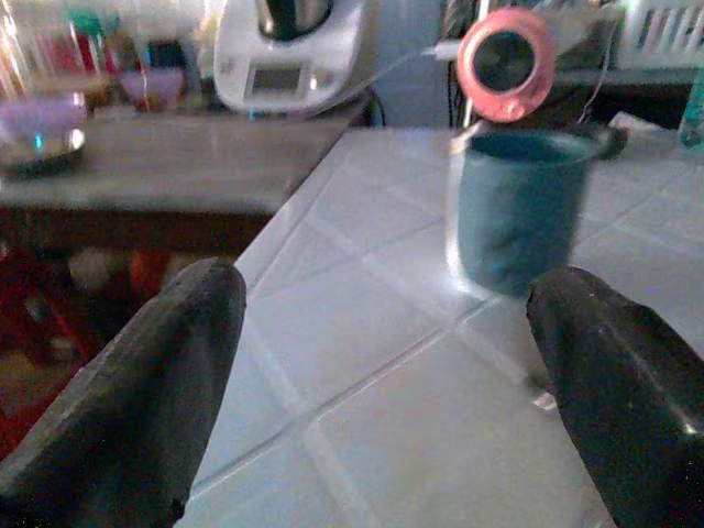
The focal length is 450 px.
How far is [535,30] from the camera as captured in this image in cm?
58.5

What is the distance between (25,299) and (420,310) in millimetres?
969

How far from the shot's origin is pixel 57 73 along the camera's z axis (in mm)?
916

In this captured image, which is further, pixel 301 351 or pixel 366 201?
pixel 366 201

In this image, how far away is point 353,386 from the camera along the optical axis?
0.730 feet

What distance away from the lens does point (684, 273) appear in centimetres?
30.9

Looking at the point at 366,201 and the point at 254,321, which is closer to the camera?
the point at 254,321

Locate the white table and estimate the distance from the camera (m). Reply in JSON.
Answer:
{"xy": [363, 441], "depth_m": 0.193}

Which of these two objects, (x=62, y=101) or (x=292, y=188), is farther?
(x=62, y=101)

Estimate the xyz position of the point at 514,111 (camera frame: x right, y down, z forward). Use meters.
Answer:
(0.235, -0.218, 0.660)

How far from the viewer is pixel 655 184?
1.503ft

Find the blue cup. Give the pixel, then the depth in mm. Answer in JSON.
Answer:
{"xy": [517, 210], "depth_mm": 240}

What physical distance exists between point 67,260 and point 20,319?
25.0cm

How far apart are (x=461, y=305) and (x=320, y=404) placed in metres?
0.115

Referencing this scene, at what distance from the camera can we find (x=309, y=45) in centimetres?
79.8

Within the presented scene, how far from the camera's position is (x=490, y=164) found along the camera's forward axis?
9.25 inches

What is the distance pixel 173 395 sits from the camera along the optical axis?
0.066 m

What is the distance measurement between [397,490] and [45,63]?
42.38 inches

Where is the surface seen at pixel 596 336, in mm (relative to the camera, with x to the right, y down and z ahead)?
(41, 13, 75)
